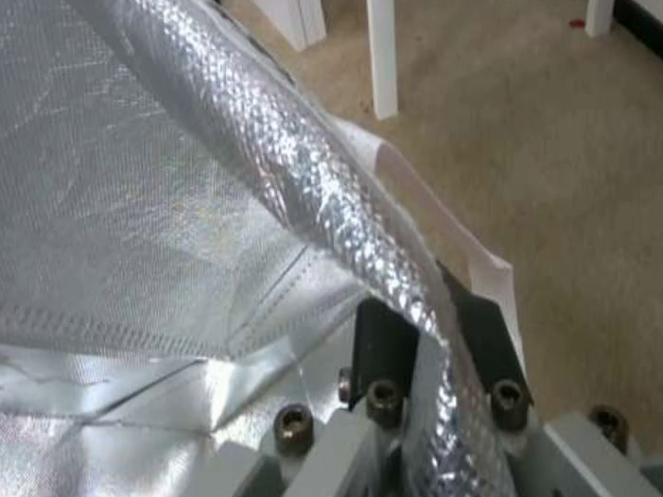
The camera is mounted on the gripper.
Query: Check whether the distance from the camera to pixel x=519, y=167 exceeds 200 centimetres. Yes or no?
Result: no
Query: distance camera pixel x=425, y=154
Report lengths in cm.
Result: 92.9 centimetres.
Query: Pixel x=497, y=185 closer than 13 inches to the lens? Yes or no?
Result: no
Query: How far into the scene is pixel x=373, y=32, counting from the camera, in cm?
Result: The depth is 92.0 centimetres.
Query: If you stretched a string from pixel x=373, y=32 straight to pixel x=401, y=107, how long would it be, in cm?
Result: Approximately 15.9 centimetres.
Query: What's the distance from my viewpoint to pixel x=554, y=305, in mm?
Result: About 672 millimetres.
